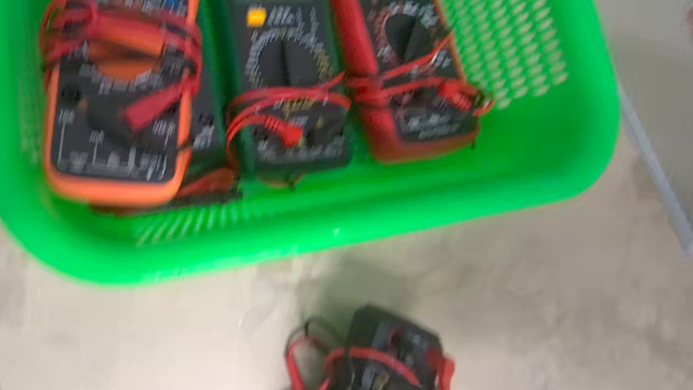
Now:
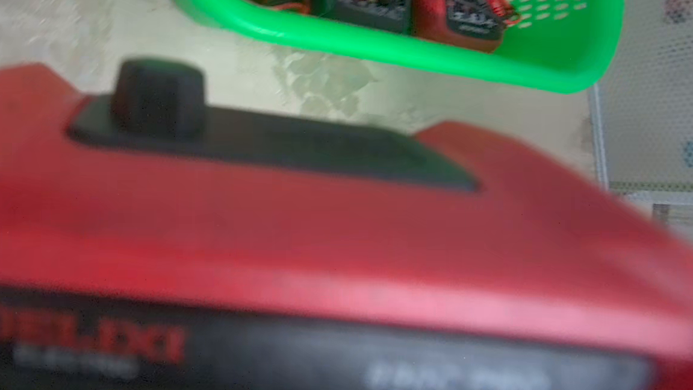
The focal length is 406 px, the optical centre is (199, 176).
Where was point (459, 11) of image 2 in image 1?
[414, 118]
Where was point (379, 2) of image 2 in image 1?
[310, 143]
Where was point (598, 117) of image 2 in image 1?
[649, 156]
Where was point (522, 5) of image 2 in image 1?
[495, 82]
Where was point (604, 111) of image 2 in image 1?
[656, 148]
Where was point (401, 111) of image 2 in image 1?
hidden
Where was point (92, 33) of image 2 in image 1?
[9, 264]
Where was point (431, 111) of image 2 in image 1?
hidden
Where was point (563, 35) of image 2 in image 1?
[550, 112]
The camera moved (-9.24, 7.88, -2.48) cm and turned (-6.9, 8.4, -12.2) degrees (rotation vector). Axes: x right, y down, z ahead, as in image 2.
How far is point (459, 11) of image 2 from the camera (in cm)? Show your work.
Same point in image 1: (414, 118)
Lens distortion: small, but non-square pixels can throw off triangulation
Depth by eye ≈ 32.4 cm
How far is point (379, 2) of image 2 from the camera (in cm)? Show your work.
Same point in image 1: (310, 143)
Lens distortion: small, but non-square pixels can throw off triangulation
Depth by eye ≈ 29.9 cm
